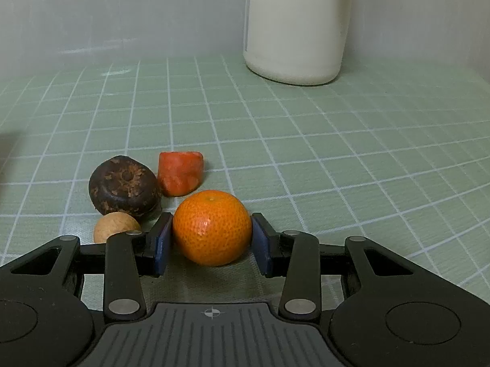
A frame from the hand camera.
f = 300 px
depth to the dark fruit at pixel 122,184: 16 centimetres
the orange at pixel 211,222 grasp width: 3 centimetres
